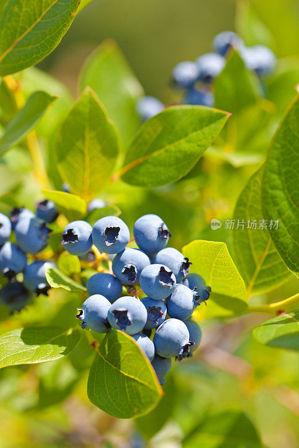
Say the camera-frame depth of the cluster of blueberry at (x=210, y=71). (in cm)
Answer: Approximately 31.8 cm
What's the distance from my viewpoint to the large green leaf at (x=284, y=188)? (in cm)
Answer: Approximately 21.5 cm
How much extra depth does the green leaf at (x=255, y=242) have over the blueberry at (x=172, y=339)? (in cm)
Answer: Approximately 3.8 cm
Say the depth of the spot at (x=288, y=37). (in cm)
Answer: Approximately 41.5 cm
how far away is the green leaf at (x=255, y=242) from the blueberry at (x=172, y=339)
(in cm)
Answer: Approximately 5.9 cm
